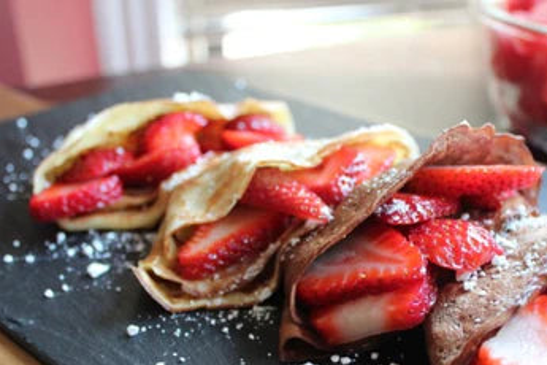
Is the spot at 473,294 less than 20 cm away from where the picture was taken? No
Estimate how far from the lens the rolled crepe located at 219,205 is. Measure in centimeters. 36.9
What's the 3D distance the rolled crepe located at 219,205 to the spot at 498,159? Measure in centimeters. 8.5
